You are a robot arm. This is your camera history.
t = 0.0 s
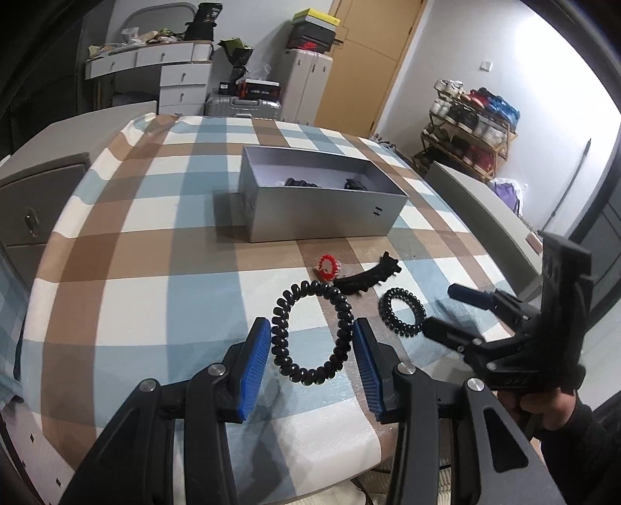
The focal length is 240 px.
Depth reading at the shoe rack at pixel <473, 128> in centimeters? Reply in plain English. Estimated at 110.5 centimetres.
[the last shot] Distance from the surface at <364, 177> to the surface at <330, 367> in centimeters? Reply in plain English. My estimate is 29.0 centimetres.
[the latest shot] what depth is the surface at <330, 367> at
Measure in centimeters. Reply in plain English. 11.5 centimetres from the camera.
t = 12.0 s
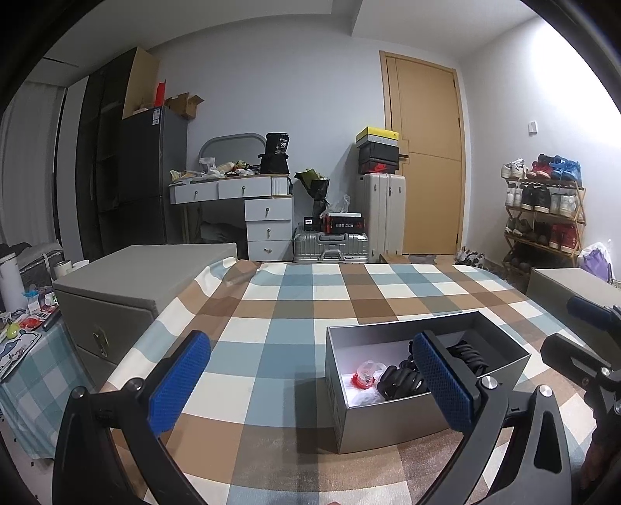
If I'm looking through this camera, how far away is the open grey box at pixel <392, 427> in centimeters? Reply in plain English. 13.5 centimetres.
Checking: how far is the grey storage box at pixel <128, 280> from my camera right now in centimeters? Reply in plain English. It's roughly 35.8 centimetres from the lens.
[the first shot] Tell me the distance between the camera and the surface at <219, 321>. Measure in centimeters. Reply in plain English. The camera is 16.8 centimetres from the surface at <219, 321>.
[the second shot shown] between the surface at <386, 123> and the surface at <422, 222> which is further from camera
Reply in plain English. Probably the surface at <422, 222>.
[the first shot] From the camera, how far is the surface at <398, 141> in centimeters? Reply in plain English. Approximately 208.7 centimetres.
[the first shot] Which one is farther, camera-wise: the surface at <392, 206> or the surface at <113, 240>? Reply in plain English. The surface at <392, 206> is further away.
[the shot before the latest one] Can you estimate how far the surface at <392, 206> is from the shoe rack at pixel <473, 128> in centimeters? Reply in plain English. My estimate is 152.4 centimetres.
